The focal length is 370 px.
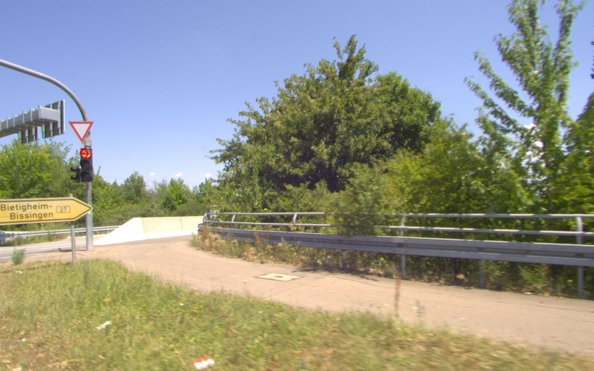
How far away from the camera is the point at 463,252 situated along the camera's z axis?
6.37 metres

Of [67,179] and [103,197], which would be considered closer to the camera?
[67,179]

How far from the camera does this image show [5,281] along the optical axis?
635cm

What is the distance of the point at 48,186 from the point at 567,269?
140 ft

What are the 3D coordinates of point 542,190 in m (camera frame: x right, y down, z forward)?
(4.35, 0.09, 6.78)

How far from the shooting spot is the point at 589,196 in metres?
6.13

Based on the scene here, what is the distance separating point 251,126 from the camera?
46.4 feet

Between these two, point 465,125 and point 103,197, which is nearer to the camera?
point 465,125

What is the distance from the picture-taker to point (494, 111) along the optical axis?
7.44 meters

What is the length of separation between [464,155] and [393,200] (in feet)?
5.82

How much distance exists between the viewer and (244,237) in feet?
32.5

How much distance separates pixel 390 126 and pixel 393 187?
5590 millimetres

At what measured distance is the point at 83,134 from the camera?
13.2 m

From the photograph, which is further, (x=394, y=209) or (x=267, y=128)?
(x=267, y=128)

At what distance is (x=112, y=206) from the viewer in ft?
139

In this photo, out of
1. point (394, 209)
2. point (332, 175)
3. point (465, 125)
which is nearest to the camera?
point (394, 209)

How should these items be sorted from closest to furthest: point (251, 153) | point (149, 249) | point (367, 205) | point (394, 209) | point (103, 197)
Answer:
point (394, 209)
point (367, 205)
point (149, 249)
point (251, 153)
point (103, 197)

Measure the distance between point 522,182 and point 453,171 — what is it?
4.00ft

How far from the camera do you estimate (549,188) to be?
6862mm

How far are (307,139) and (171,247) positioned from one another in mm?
5809

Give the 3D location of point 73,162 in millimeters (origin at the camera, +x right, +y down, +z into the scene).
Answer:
(-22038, -2207, 36610)

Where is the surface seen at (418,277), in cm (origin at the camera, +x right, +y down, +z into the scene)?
(231, 168, 713)

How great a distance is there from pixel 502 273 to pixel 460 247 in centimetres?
77
